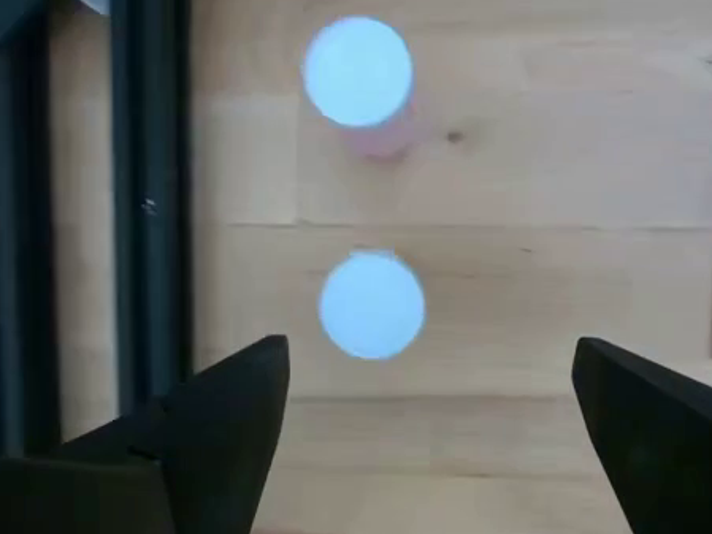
(1) What distance separates point [327, 143] from the camera in millimeters?
Solution: 184 mm.
(2) Tell me how far into the scene point [141, 197] sits, measured from the camera. (Unit: millimeters)
Solution: 179 mm.
(3) Give me the direct distance from point [264, 94] to point [141, 197]. (Unit: millimeters)
Solution: 56 mm.
(4) How far into the scene is point [348, 168], counting from the camera in millimeters?
Solution: 184 mm.
(5) What's the depth of point [704, 194] in this frame in millimeters?
Solution: 170 mm.
(6) i need the depth for point [264, 94]
(Unit: millimeters)
Solution: 186 mm.
(7) What's the distance between point [348, 168] and point [286, 265] in millimeters?
Solution: 41 mm.
(8) Depth to point [286, 265], please. (Unit: millimeters)
Solution: 189 mm.
